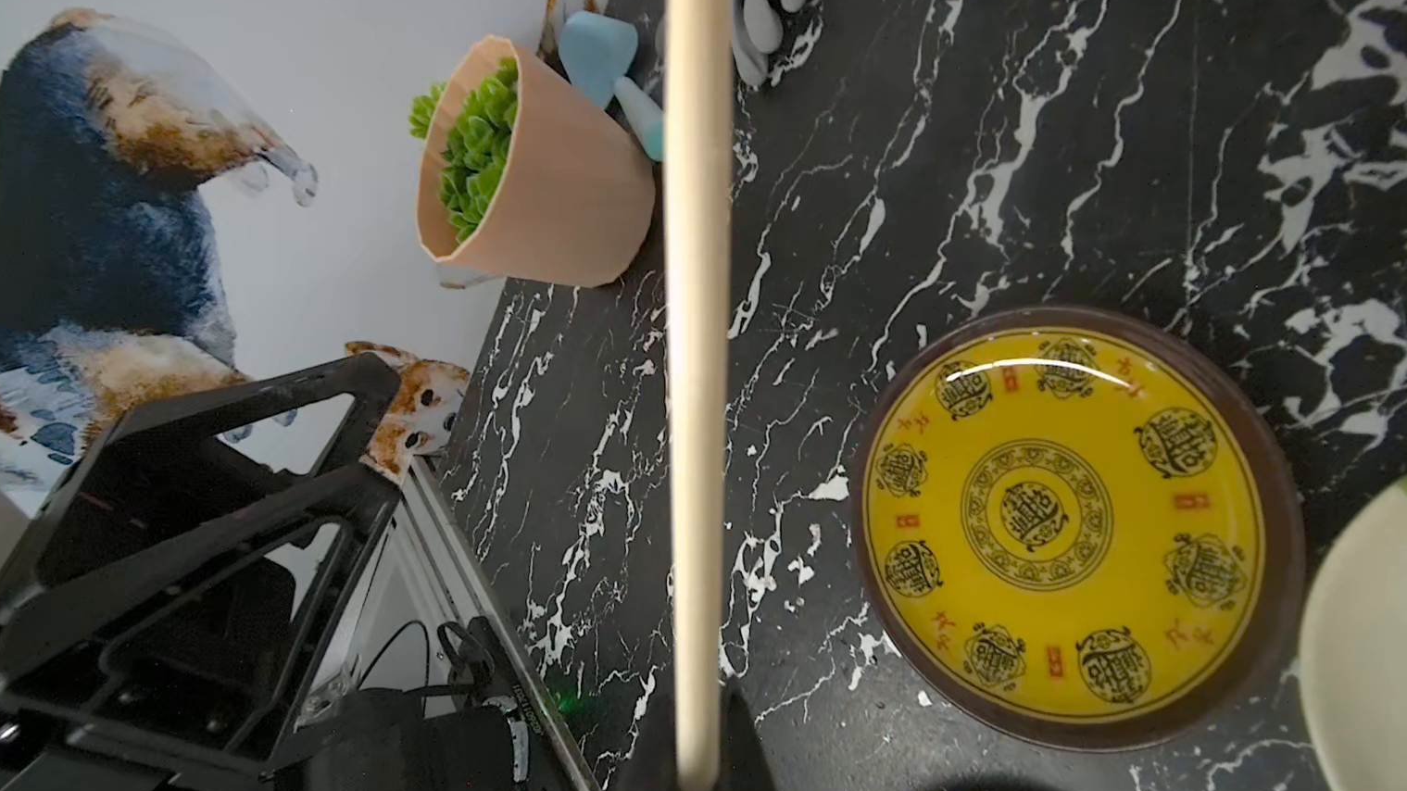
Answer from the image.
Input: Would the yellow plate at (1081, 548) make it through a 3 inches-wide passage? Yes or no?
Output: no
